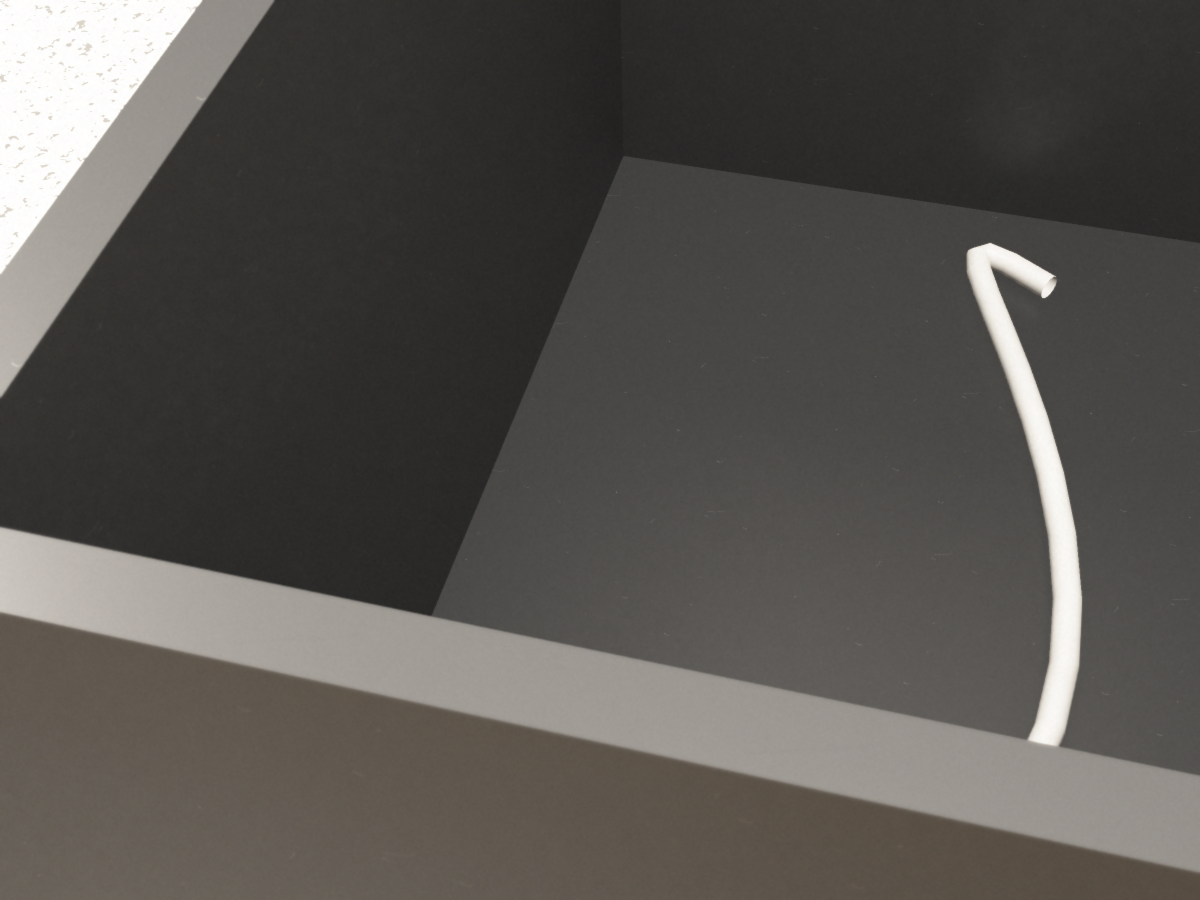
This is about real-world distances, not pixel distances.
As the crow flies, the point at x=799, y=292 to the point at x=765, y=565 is 9 centimetres.
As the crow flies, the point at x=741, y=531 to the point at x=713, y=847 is 23 centimetres.
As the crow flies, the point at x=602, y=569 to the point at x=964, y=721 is 8 centimetres.
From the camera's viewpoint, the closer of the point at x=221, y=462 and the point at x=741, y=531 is the point at x=221, y=462.
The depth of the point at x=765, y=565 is 39 centimetres.
